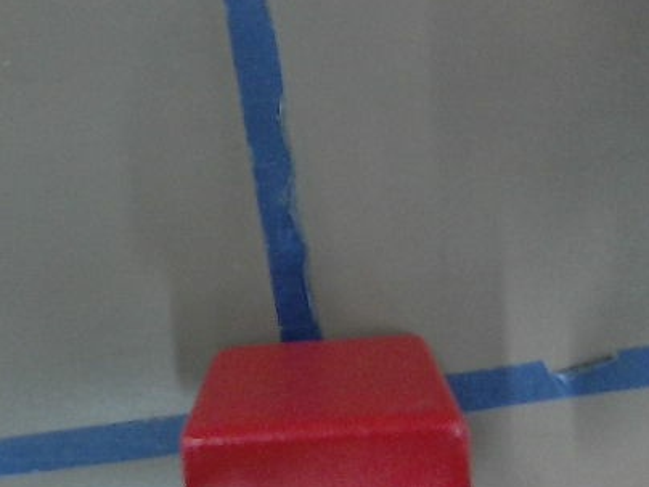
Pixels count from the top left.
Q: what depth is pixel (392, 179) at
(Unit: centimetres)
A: Around 16.6 cm.
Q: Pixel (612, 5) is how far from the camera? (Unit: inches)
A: It's roughly 6.3 in from the lens.
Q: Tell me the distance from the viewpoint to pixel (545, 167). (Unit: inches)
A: I'd say 6.5 in.
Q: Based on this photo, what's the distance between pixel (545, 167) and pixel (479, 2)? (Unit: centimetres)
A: Somewhere around 3.8 cm.
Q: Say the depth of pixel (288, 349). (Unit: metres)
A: Maybe 0.167 m.
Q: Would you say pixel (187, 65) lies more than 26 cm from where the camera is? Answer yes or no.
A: no
